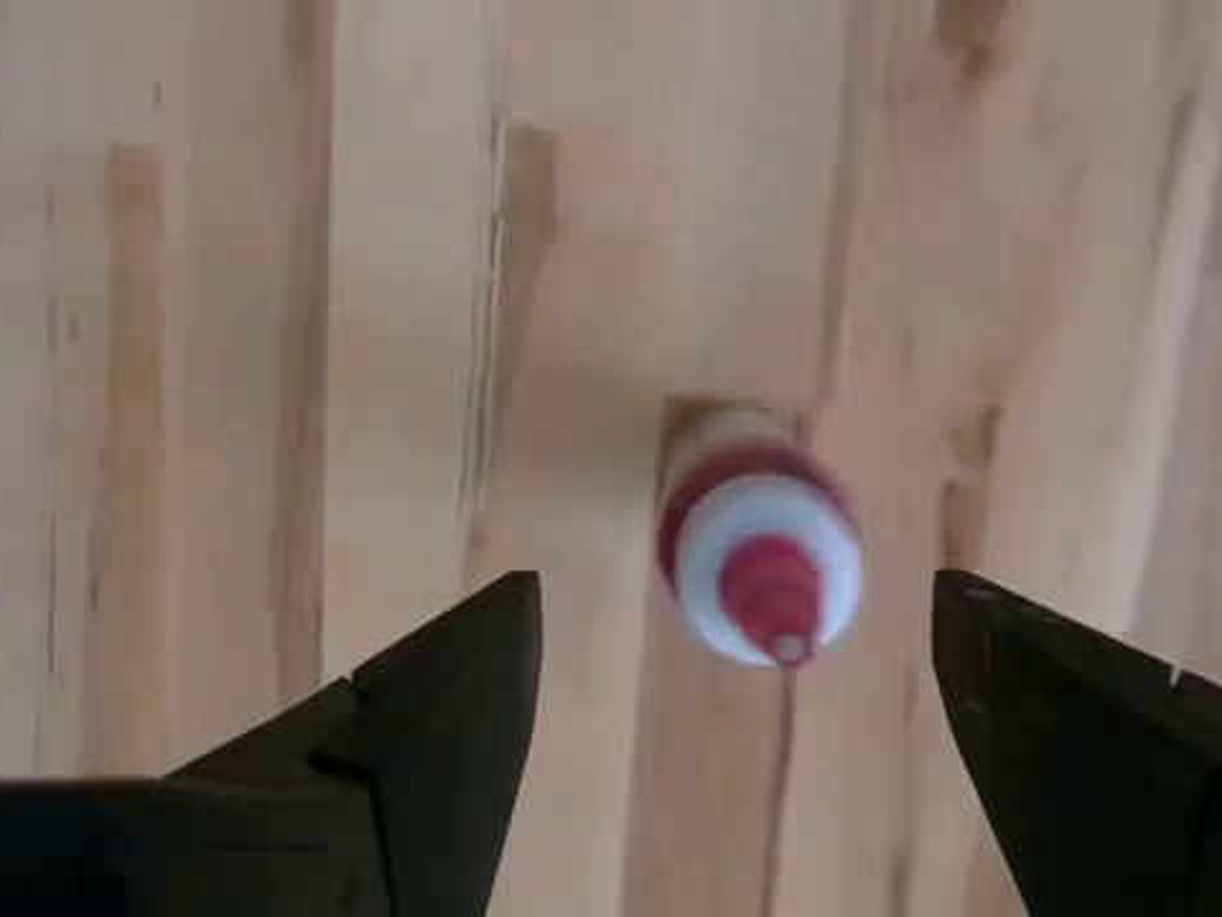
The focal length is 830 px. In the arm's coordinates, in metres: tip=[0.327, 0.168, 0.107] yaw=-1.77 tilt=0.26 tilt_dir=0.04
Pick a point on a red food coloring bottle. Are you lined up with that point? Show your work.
Red food coloring bottle: at (759, 551)
Spot straight below the gripper: (748, 595)
Offset right in the picture ≈ 0.002 m
Offset up in the picture ≈ 0.005 m
Picture right, in the arm's axes = (cos(yaw), sin(yaw)) = (cos(-1.77), sin(-1.77)) = (-0.198, -0.980)
Picture up, in the arm's axes = (-sin(yaw), cos(yaw)) = (0.980, -0.198)
Move = offset right * picture right + offset up * picture up = 0.002 * (-0.198, -0.980) + 0.005 * (0.980, -0.198) = (0.005, -0.003) m
Goal = tip + move = (0.327, 0.168) + (0.005, -0.003) = (0.332, 0.165) m
Distance to move = sqrt(0.005^2 + (-0.003)^2) = 0.006 m
Lined up (within 0.02 m)? 0.006 < 0.02, so yes
